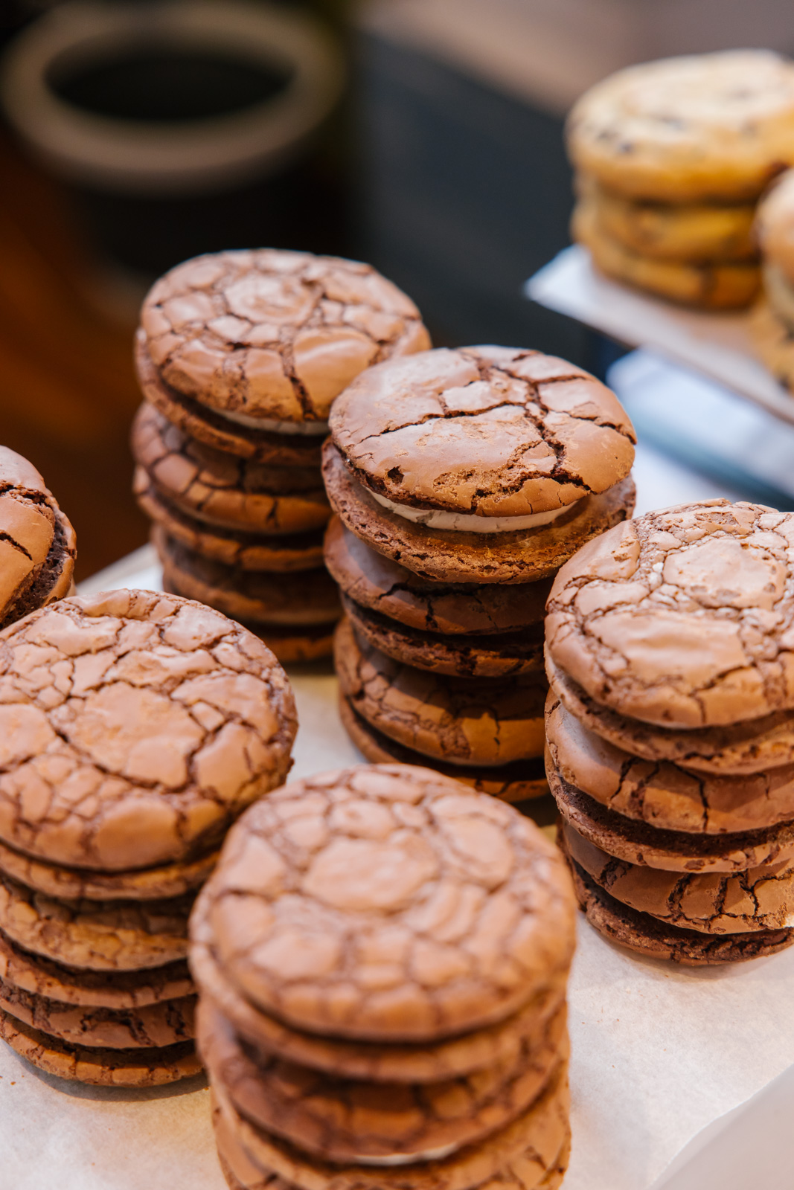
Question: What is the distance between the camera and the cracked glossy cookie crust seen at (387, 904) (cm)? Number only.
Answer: 37.9

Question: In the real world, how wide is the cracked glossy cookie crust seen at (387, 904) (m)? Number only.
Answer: 0.080

